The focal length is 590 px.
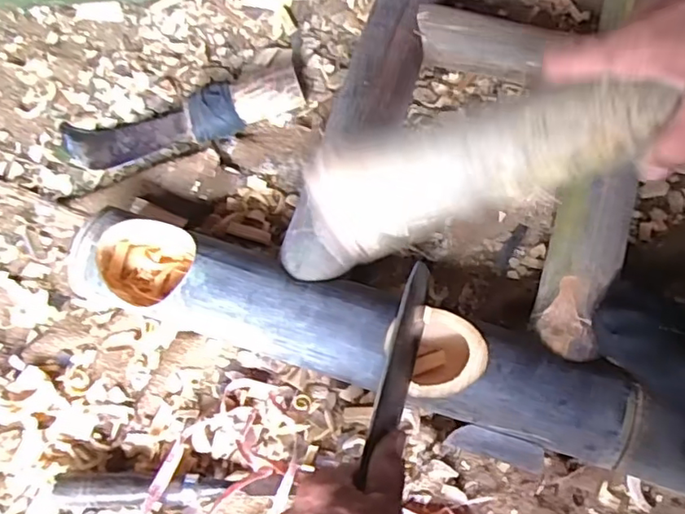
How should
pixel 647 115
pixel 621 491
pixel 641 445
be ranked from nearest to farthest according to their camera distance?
pixel 647 115 → pixel 641 445 → pixel 621 491

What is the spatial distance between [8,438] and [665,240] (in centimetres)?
58.0

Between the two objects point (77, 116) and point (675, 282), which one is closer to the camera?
point (675, 282)

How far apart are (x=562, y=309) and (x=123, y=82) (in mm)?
465

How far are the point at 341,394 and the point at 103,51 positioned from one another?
1.390ft

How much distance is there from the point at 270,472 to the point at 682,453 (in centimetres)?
29.8

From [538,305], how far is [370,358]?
14.3 centimetres

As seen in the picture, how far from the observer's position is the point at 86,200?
544 millimetres

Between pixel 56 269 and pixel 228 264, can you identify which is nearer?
pixel 228 264

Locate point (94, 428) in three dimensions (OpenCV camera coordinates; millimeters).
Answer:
(-203, 140, 489)

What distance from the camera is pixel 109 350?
1.677 feet

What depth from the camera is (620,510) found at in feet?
1.494

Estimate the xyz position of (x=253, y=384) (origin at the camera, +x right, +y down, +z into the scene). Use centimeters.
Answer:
(-7.4, 10.6, 49.4)

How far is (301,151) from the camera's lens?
22.31 inches

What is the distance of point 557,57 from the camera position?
355mm

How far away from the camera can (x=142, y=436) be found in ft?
1.594

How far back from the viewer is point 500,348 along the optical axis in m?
0.432

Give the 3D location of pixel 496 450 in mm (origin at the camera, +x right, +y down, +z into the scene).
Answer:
(118, 148, 450)

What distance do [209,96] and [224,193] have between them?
89mm

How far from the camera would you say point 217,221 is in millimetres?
538

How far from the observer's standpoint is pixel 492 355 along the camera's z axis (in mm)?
430

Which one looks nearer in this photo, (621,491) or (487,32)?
(621,491)

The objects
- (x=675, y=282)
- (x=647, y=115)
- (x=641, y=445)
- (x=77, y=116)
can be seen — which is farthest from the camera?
(x=77, y=116)
